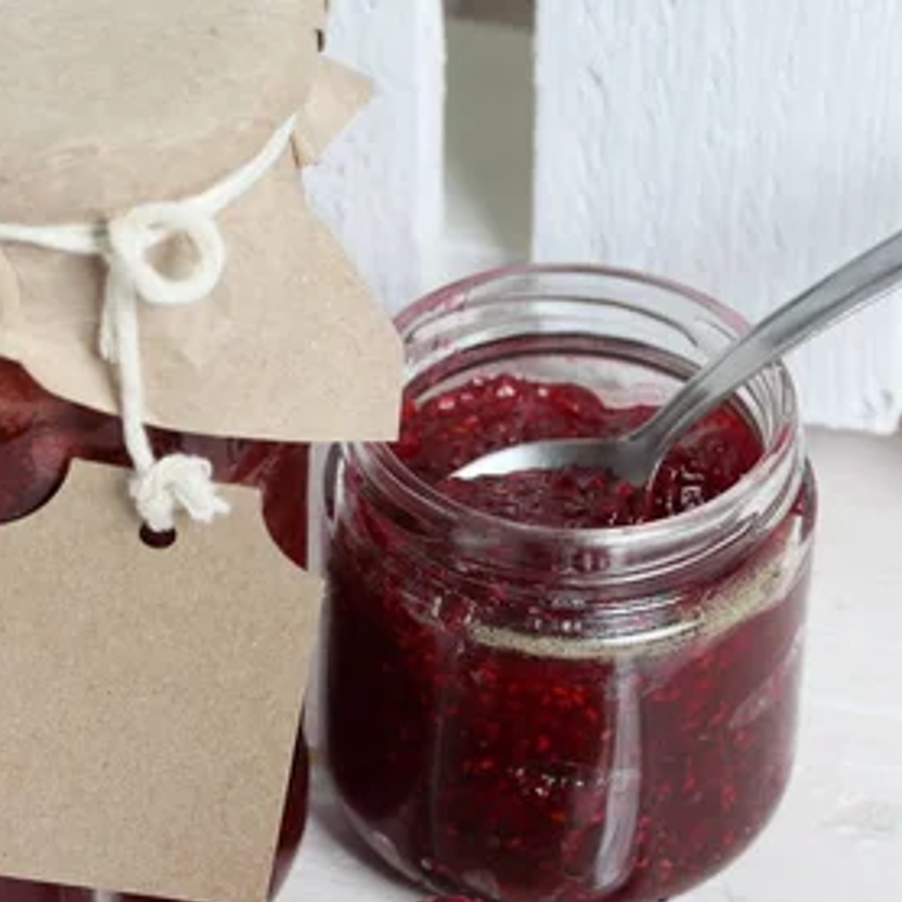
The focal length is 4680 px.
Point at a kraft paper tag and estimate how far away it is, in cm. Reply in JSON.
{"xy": [128, 699], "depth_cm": 63.7}
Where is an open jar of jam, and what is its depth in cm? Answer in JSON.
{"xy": [566, 605], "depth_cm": 65.6}
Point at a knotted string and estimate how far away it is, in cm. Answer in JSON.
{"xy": [121, 303], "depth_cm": 59.2}
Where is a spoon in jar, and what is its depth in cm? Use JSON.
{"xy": [861, 283], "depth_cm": 68.0}
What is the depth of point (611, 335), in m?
0.712
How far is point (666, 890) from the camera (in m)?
0.691
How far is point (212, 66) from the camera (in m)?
0.598
